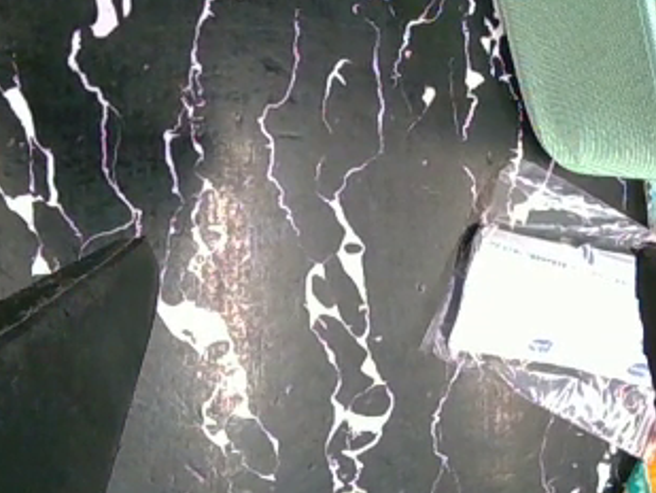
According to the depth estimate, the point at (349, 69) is 0.305 m from the camera.
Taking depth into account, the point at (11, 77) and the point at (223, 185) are 0.077 m apart.
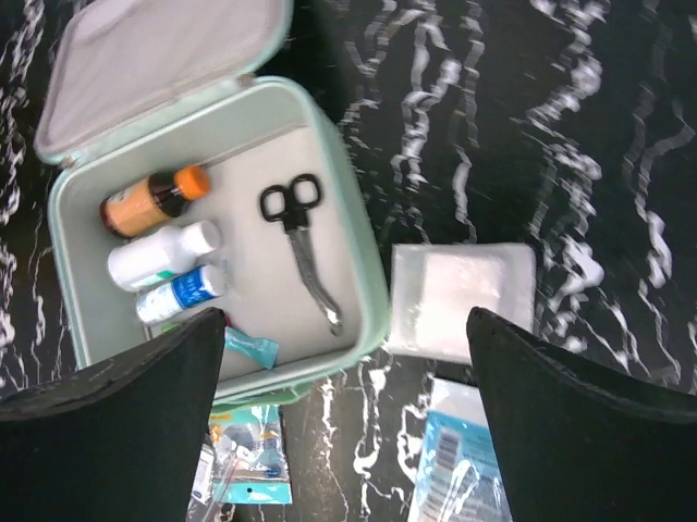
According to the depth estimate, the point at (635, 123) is 0.323 m from the camera.
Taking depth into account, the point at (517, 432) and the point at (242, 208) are 0.341 m apart.
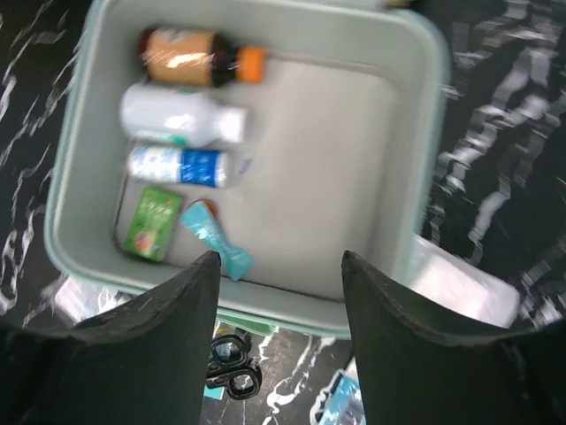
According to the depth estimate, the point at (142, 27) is 0.280 m from the camera.
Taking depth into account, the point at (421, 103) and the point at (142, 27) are 0.228 m apart.
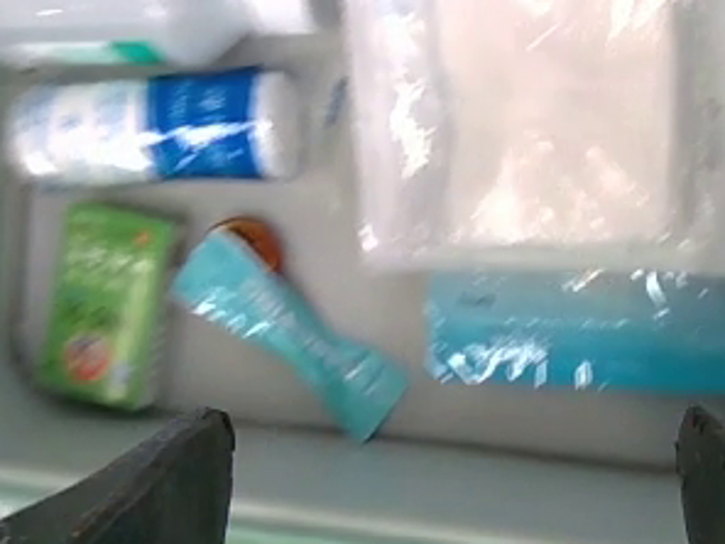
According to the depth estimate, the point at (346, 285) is 0.293 m from the camera.
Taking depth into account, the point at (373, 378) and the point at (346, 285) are 0.029 m apart.
